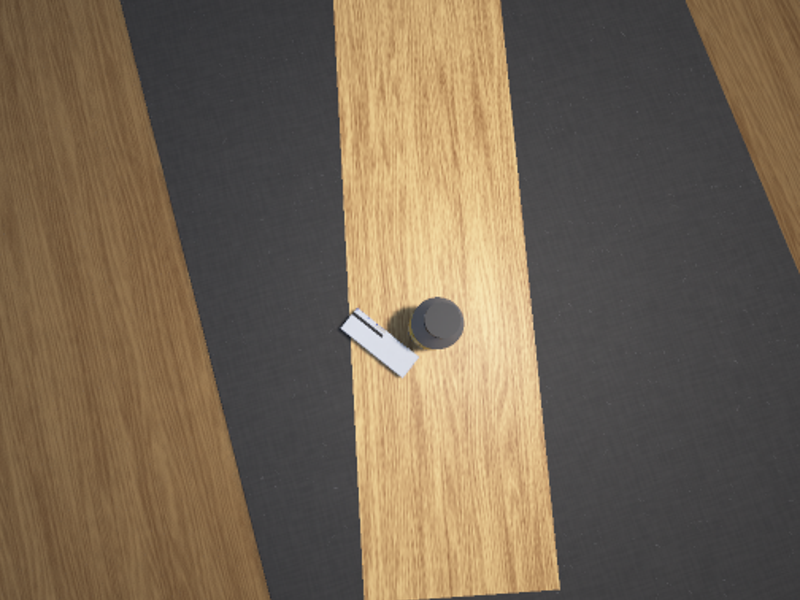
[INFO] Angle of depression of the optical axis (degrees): 83
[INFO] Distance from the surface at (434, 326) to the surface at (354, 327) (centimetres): 12.2
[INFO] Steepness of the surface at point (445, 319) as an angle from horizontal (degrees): 0
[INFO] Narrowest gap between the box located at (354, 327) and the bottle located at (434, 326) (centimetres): 0.9
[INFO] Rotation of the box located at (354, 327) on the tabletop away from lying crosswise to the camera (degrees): 38
